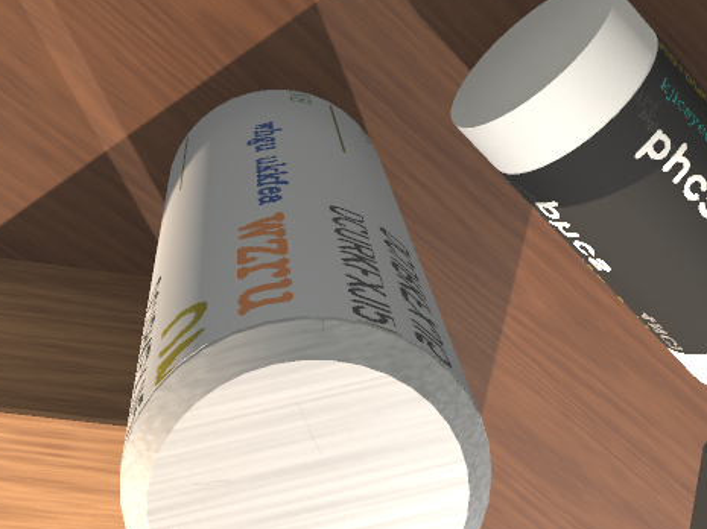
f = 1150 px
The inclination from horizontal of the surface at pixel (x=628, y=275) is 50°.
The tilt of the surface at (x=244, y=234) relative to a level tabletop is 90°.
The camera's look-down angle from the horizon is 66°.
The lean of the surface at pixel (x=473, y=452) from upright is 45°.
